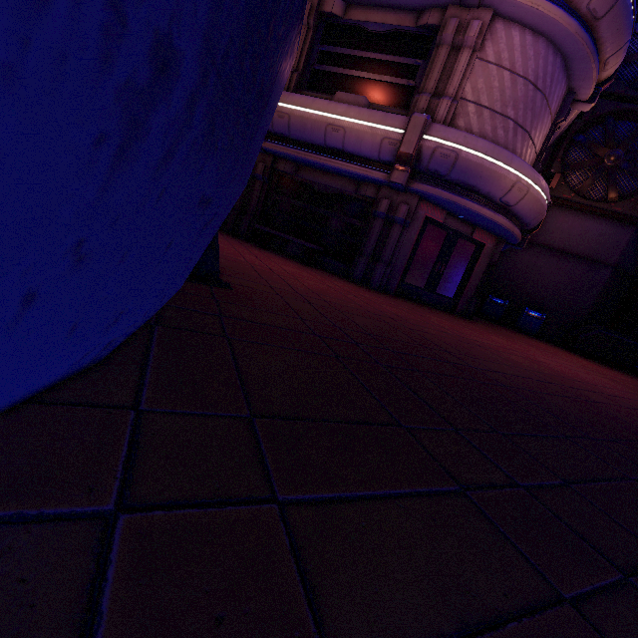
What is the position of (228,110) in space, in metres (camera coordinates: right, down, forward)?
(-0.28, -0.64, 0.98)

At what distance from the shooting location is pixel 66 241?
69 centimetres

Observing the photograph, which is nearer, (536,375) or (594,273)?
(536,375)

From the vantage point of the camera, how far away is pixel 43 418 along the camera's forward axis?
101cm

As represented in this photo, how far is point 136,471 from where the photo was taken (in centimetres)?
94

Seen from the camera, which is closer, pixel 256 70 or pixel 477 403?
pixel 256 70

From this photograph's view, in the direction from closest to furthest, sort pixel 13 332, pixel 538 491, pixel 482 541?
pixel 13 332 < pixel 482 541 < pixel 538 491

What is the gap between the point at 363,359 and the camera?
2727 millimetres

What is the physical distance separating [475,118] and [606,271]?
35.7 feet

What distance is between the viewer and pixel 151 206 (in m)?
0.89

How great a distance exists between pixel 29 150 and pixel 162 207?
1.48ft

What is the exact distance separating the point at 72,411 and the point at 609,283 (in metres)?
19.7

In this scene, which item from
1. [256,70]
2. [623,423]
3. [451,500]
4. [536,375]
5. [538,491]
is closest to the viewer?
[256,70]

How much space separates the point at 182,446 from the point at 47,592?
1.61ft

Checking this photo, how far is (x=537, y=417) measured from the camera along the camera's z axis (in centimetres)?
285

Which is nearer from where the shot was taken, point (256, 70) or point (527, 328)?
point (256, 70)

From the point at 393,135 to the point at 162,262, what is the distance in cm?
897

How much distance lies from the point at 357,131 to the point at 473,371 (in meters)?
7.68

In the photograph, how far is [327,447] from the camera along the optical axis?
1.37m

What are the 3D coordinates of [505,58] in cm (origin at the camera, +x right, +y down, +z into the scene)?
(494, -689, 843)

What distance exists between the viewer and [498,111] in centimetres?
875

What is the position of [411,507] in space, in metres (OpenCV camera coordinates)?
(0.34, 0.71, 1.19)

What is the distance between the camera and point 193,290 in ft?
9.73
